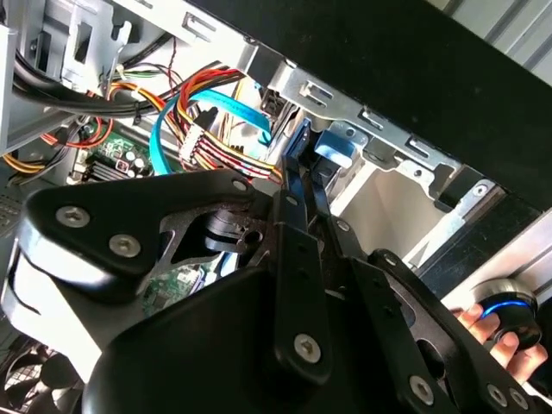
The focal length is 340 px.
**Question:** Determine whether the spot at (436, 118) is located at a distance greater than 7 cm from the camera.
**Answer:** Yep

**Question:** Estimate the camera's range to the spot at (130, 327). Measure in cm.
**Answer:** 6.7

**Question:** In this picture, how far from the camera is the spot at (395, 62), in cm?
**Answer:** 11.6

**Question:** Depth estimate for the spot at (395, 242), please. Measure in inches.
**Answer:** 8.6

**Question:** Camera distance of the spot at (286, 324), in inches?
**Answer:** 2.7

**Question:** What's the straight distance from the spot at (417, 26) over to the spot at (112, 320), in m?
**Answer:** 0.121

